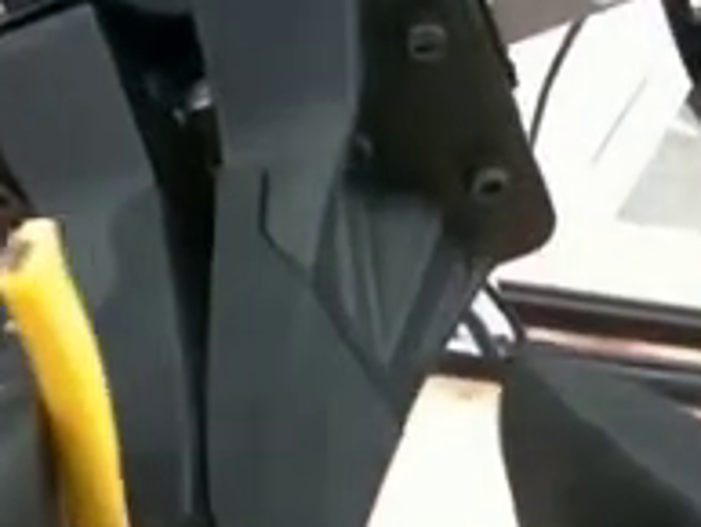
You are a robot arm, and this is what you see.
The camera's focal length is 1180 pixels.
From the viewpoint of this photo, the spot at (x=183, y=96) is 149 mm away.
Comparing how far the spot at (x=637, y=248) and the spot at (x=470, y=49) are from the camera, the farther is the spot at (x=637, y=248).
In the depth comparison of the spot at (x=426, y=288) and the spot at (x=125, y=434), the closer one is the spot at (x=125, y=434).
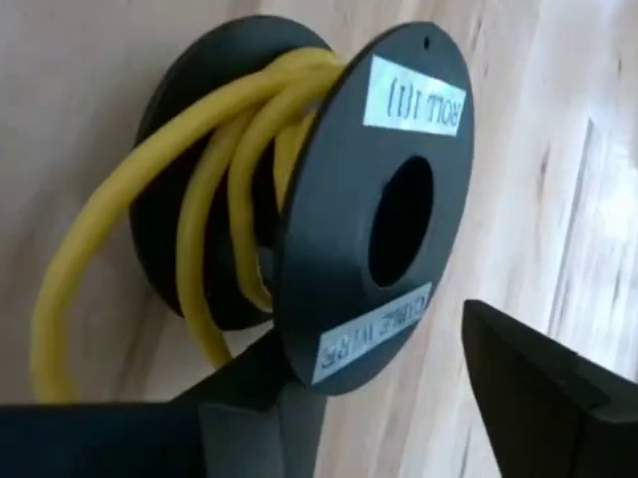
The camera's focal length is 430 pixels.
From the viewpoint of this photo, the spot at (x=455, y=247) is 169 mm away.
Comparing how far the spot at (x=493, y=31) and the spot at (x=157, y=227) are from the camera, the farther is the spot at (x=493, y=31).
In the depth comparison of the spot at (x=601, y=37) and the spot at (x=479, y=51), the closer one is the spot at (x=479, y=51).
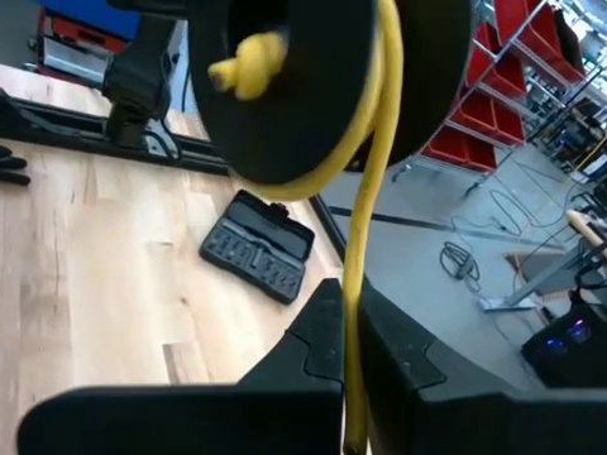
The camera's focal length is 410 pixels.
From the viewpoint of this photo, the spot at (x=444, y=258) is 2719 mm away.
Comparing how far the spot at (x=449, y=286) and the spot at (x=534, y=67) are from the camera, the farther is the spot at (x=534, y=67).
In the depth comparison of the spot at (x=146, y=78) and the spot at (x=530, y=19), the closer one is the spot at (x=146, y=78).
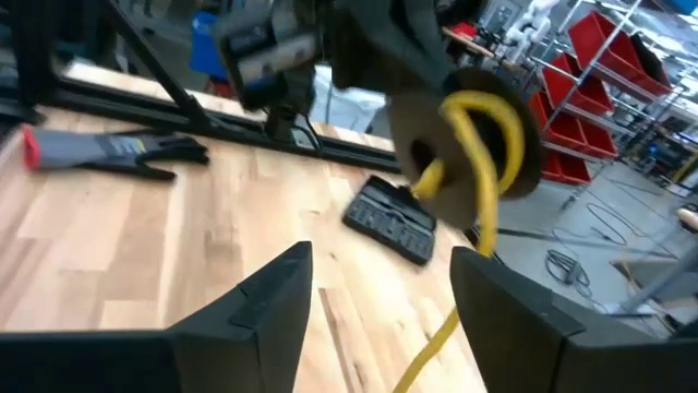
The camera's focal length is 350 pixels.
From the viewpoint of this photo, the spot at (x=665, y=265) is 3050 mm away.
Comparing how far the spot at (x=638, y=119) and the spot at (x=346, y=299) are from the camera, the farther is the spot at (x=638, y=119).
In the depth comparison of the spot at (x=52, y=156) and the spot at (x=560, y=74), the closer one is the spot at (x=52, y=156).
